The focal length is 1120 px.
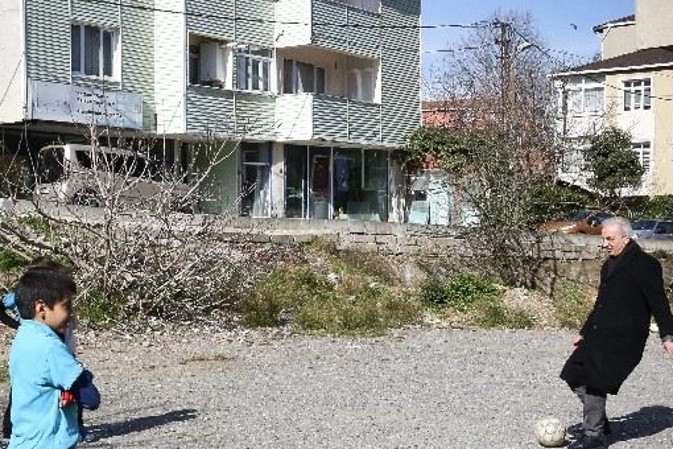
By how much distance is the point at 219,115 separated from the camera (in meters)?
34.8

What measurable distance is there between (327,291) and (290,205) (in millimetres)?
17532

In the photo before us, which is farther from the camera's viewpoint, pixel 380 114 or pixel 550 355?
pixel 380 114

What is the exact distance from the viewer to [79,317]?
54.3ft

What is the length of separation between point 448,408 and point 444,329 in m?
8.79

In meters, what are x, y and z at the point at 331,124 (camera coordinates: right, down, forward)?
(-0.17, -3.31, 37.65)

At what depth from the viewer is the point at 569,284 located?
79.1 feet

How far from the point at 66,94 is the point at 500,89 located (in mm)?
24057

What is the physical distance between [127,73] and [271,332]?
16398mm

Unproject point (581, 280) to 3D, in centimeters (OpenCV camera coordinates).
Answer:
(526, 122, 2453)

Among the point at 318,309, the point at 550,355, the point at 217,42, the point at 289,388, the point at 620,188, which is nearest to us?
the point at 289,388

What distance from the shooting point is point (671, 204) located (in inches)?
1707

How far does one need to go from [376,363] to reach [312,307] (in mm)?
4525

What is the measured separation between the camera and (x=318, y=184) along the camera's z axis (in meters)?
39.0

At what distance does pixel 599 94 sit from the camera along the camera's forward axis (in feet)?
176

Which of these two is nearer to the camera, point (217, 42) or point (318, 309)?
point (318, 309)

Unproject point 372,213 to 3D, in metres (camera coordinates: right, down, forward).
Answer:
(1.32, -0.40, 41.38)

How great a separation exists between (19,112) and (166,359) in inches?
629

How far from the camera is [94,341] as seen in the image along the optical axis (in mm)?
15808

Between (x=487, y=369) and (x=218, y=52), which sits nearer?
(x=487, y=369)

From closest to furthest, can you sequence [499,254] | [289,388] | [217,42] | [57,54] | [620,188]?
[289,388] → [499,254] → [57,54] → [217,42] → [620,188]

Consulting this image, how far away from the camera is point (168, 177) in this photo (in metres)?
17.8

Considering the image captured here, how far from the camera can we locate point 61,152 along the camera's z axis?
28744 millimetres
